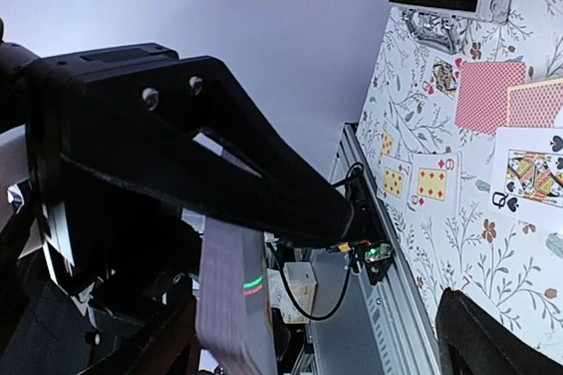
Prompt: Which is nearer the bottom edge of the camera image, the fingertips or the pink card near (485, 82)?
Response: The fingertips.

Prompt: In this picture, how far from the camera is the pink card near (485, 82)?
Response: 0.273 meters.

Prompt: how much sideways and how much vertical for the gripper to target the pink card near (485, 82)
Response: 0.152 meters to the right, then 0.018 meters up.

